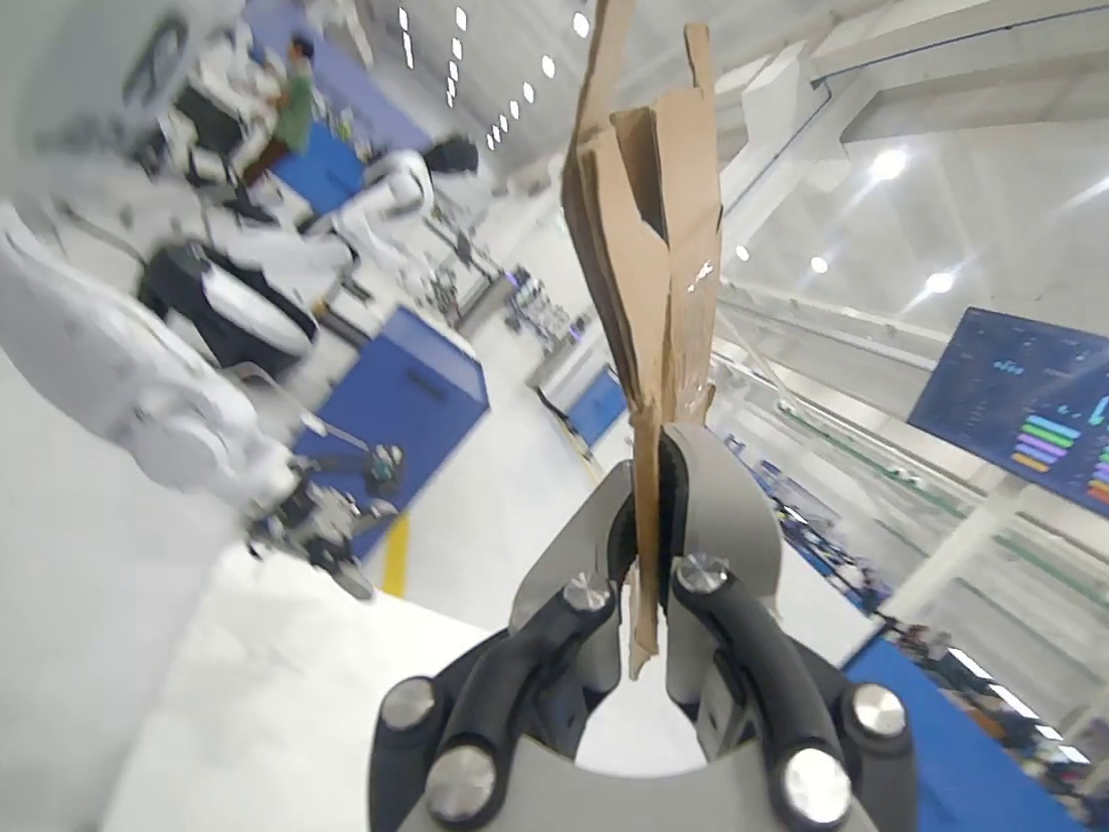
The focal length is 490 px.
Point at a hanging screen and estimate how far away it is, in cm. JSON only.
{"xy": [1084, 416], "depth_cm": 251.1}
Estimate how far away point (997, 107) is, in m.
3.333
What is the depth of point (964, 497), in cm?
393.2
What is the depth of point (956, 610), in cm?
431.9
